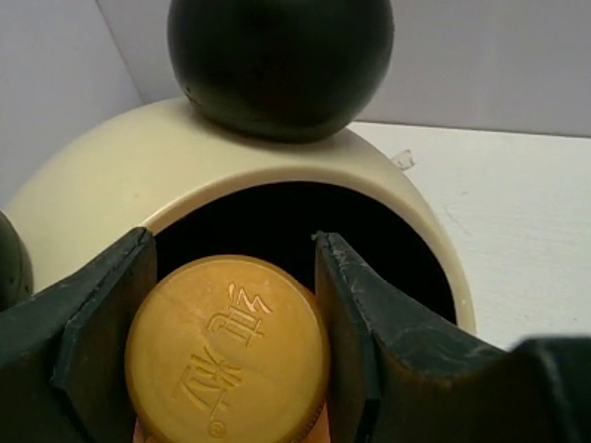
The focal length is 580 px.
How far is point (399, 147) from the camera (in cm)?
59.9
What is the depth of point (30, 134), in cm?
52.2
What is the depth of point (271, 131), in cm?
18.1
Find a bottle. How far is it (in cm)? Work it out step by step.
Location: (227, 362)
Edge pixels: (131, 395), (327, 377)
Size in pixels = √((327 - 131)² + (395 - 377)²) = 197 px
Real size ≈ 3.6 cm
Distance = focal length · real size / size in pixels = 580 · 3.6 / 197 = 10.6 cm
